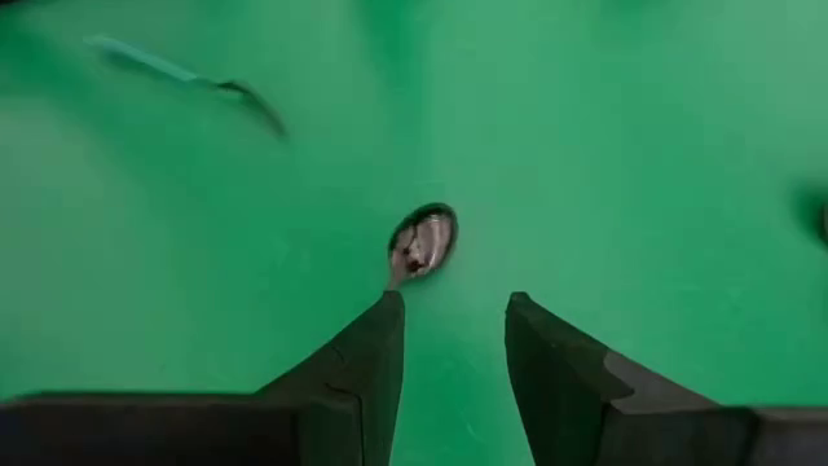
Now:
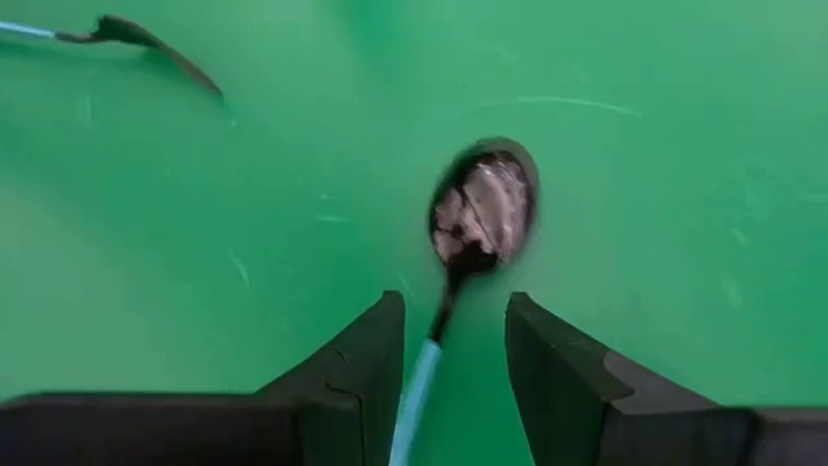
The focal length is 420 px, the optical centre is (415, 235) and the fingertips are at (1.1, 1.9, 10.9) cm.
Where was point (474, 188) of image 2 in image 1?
[422, 228]
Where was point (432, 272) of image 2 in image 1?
[387, 275]
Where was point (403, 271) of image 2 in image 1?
[370, 272]
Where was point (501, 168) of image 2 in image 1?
[442, 219]
